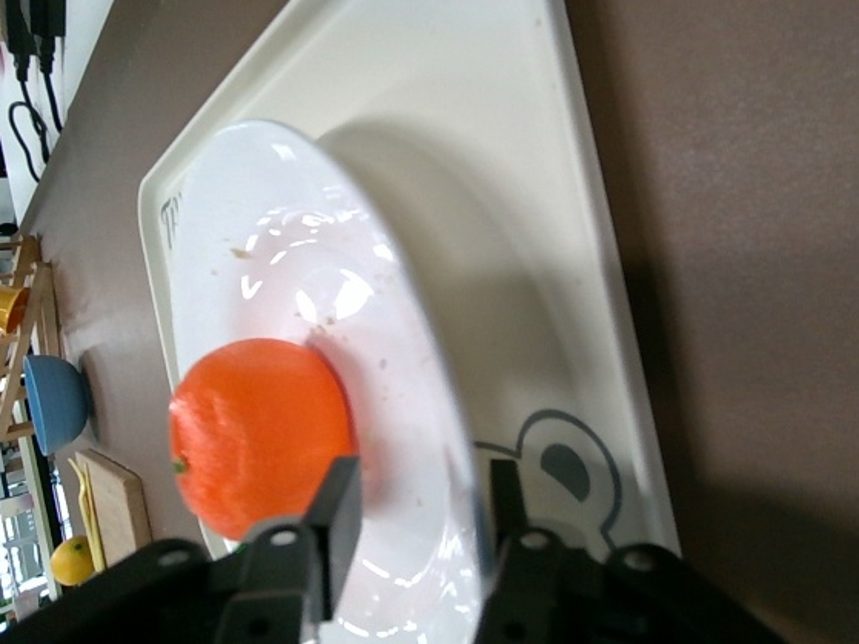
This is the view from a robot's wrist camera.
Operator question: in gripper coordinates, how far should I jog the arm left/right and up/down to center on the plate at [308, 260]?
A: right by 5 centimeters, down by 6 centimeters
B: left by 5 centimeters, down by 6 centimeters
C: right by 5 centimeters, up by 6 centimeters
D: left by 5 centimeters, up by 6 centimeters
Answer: D: left by 5 centimeters, up by 6 centimeters
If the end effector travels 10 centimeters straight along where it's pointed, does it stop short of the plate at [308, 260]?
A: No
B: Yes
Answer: A: No
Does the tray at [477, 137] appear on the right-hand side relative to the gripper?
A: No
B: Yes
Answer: B: Yes
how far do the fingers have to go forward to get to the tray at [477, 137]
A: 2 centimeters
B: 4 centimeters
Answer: A: 2 centimeters
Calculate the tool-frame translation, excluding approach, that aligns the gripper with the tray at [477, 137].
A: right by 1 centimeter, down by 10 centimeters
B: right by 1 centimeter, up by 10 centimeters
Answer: B: right by 1 centimeter, up by 10 centimeters
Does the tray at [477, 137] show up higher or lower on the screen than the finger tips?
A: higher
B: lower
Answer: A: higher
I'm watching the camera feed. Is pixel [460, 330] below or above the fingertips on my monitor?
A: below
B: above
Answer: B: above
